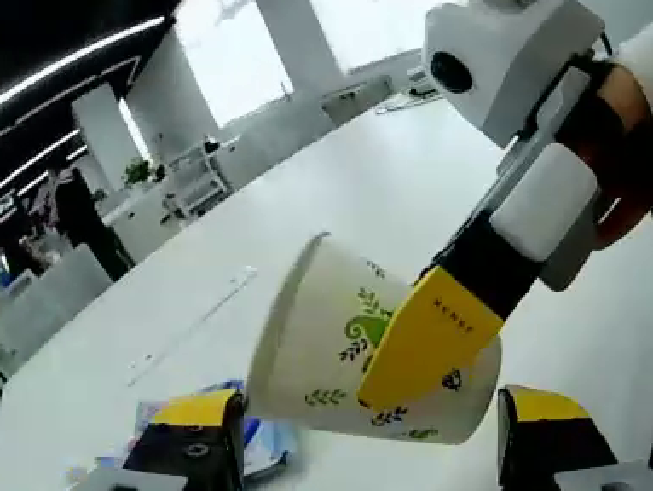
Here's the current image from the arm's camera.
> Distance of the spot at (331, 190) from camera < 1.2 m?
Yep.
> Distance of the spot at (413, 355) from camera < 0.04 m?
Nope.
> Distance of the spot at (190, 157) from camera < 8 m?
Yep.
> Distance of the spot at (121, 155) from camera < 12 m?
Yep.
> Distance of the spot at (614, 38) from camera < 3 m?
Yep.
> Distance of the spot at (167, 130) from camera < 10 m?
Yep.
